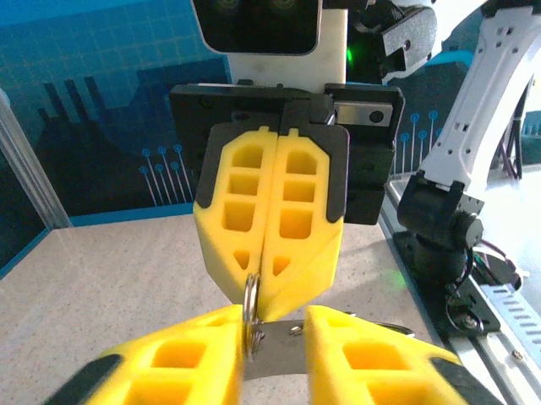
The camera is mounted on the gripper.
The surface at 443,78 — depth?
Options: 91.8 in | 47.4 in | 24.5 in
24.5 in
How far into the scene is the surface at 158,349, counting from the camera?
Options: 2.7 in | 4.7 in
2.7 in
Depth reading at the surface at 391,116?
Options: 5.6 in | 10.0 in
5.6 in
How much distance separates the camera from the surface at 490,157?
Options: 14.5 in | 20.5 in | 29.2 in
14.5 in
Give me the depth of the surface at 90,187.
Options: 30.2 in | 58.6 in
30.2 in
